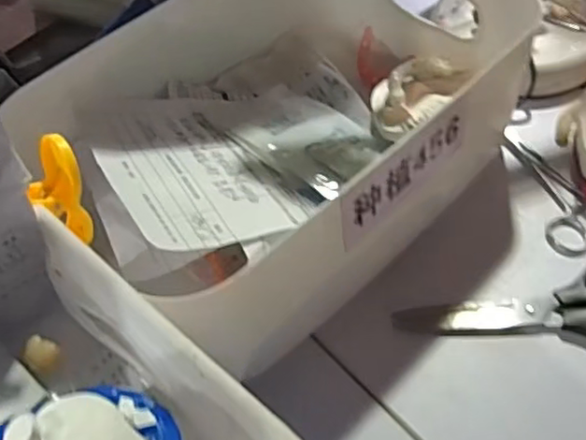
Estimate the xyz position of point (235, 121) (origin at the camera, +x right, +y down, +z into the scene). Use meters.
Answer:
(-0.039, -0.068, 0.434)

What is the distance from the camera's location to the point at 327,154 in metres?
0.413

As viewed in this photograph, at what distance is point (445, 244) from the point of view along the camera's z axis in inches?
16.03

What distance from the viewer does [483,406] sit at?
345 mm

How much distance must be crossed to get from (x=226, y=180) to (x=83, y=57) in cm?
12.0

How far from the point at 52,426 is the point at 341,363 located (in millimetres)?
186

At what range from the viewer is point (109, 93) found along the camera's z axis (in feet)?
1.346

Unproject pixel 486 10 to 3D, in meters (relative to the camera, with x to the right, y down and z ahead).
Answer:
(0.131, -0.141, 0.413)

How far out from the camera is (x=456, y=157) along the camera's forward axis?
369mm

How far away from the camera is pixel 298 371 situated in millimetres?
362

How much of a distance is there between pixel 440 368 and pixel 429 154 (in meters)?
0.122

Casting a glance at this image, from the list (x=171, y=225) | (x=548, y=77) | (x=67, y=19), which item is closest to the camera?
(x=171, y=225)

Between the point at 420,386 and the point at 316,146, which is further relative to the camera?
the point at 316,146

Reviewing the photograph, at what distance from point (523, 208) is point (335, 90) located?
0.161 metres

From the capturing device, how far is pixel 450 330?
372 mm

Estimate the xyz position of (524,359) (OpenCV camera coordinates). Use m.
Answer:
(0.132, 0.078, 0.356)

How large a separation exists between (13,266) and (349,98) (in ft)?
0.863

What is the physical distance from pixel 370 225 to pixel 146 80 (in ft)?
0.644

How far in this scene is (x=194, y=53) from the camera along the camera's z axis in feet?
1.466

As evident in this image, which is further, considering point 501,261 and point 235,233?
point 501,261

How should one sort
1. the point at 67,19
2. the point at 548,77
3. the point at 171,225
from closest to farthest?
the point at 171,225 → the point at 548,77 → the point at 67,19

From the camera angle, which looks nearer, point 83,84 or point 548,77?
point 83,84

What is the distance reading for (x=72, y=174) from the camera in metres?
0.287
